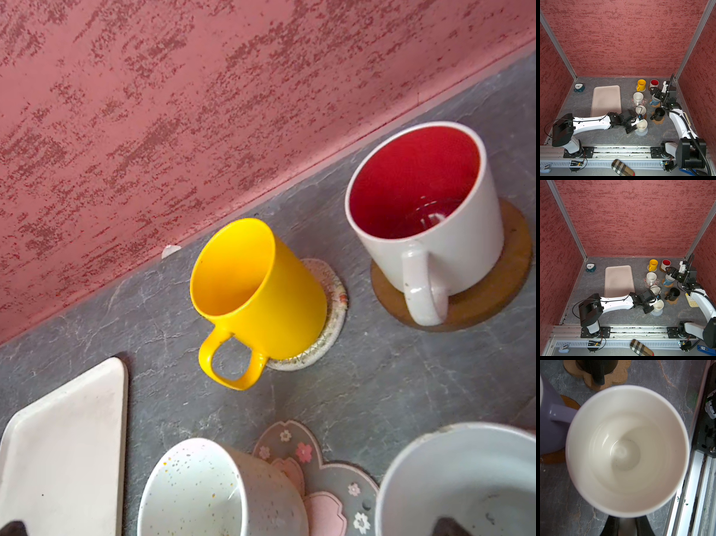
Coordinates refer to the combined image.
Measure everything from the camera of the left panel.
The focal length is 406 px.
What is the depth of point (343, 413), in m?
0.319
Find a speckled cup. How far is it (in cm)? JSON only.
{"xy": [215, 528], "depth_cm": 32.5}
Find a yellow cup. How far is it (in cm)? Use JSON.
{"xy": [259, 296], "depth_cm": 28.3}
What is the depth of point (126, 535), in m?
0.406
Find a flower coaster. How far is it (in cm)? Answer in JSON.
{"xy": [323, 514], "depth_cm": 29.5}
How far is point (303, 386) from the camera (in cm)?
35.2
